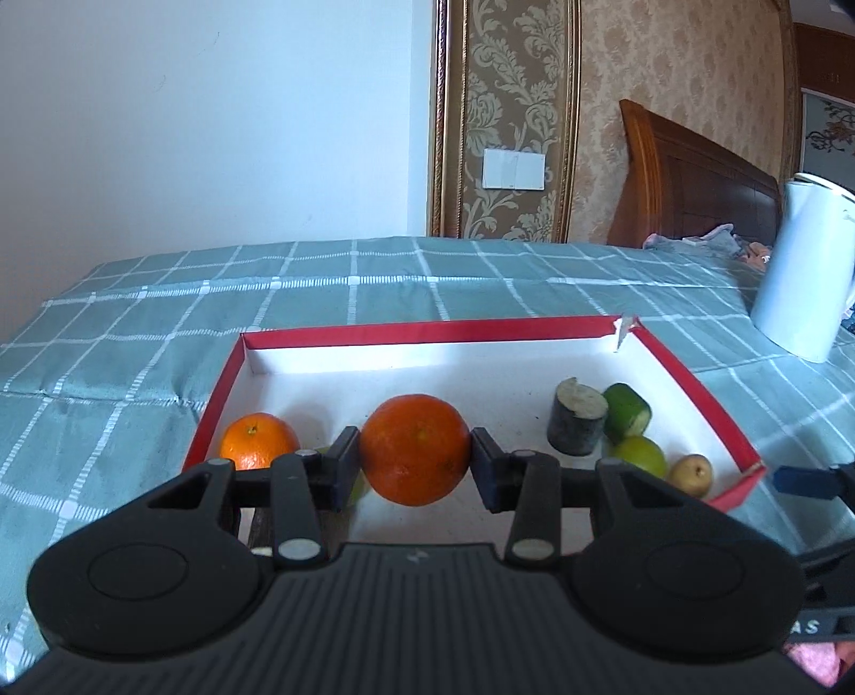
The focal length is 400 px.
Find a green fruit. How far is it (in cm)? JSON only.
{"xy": [639, 452], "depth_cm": 18.2}
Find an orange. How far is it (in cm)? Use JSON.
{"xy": [414, 442], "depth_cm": 12.7}
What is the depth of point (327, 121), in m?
0.715
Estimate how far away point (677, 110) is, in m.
1.016
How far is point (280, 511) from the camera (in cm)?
7.3
